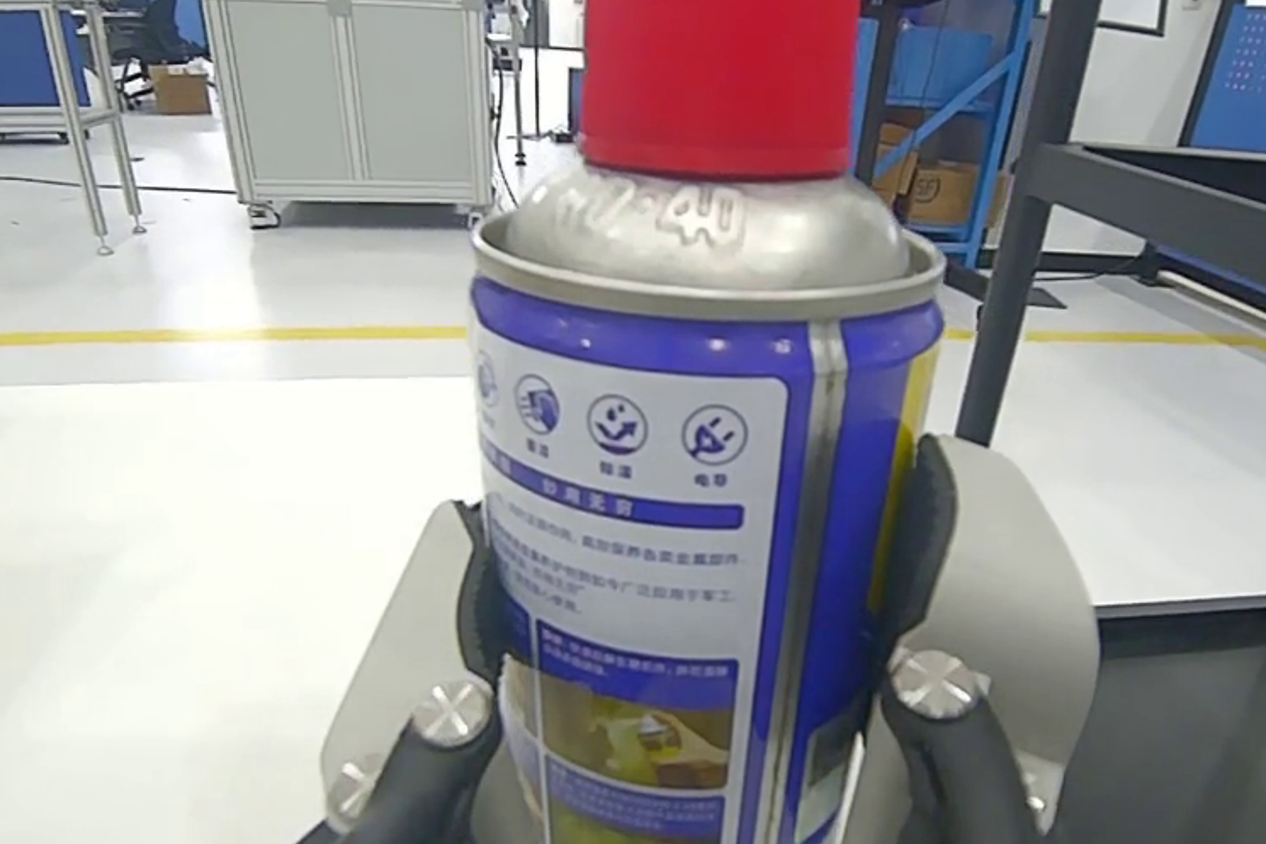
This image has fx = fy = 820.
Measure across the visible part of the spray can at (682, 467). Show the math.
Actual size ≈ 5.2 cm
Edges: (485, 467), (906, 467)
Size in pixels = 906 − 485 = 421 px
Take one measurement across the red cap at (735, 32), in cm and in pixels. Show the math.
Actual size ≈ 3.0 cm
Edges: (585, 27), (855, 37)
Size in pixels = √((855 − 585)² + (37 − 27)²) = 270 px
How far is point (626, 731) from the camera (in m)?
0.106
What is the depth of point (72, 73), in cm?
244.7
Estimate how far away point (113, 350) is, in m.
1.944
